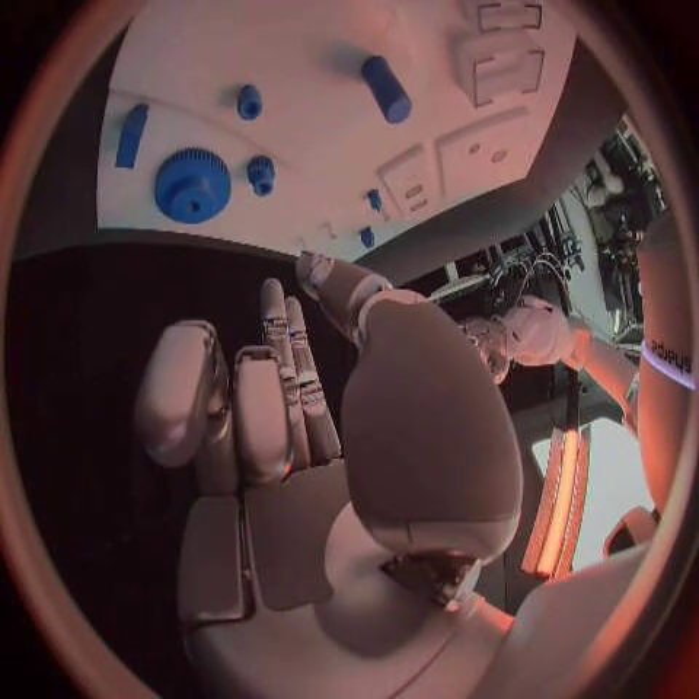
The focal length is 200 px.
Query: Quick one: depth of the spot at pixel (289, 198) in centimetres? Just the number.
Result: 17.2
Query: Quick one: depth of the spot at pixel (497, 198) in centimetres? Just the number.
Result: 24.8
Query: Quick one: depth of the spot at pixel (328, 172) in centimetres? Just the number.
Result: 15.6
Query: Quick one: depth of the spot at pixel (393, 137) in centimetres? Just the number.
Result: 13.0
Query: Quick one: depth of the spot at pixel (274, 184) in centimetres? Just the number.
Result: 14.8
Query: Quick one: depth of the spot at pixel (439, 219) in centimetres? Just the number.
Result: 29.8
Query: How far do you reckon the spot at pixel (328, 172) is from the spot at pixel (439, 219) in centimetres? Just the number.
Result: 23.9
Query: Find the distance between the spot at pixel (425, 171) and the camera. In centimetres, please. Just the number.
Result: 17.4
